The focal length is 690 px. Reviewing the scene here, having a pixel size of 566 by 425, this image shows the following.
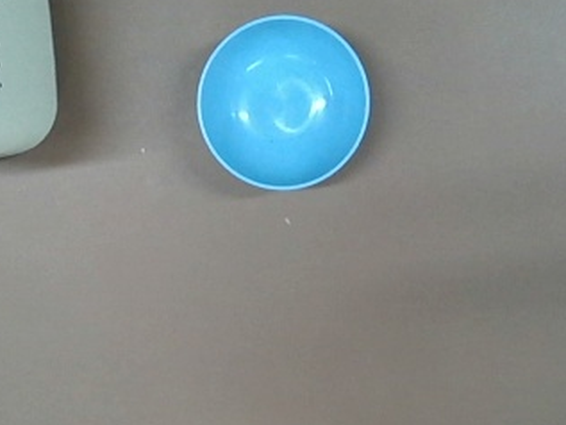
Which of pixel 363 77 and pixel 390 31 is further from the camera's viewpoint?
pixel 390 31

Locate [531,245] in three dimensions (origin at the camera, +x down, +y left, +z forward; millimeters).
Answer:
(29, -215, 612)

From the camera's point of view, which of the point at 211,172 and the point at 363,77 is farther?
the point at 211,172

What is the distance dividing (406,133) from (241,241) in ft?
0.559

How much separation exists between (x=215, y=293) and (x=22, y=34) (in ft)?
0.876

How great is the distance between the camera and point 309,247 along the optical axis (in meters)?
0.613

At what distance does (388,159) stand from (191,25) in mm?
204

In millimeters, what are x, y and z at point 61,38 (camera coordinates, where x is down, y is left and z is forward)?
(-150, 191, 593)

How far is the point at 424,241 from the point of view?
0.612 m

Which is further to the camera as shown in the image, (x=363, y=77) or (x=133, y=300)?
(x=133, y=300)

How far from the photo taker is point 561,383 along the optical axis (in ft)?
2.050

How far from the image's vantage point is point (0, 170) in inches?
23.81

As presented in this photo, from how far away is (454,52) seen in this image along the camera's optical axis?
0.595 m

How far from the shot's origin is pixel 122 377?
62.5cm

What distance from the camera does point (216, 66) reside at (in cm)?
55.5

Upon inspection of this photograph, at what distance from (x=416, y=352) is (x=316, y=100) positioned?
0.241m

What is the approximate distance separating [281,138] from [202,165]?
0.076m

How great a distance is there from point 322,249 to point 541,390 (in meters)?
0.236

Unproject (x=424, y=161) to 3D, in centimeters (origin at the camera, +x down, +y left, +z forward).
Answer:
(-4.3, -12.1, 60.5)

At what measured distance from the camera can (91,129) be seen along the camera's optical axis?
1.974 feet

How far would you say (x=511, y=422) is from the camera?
62.9 centimetres
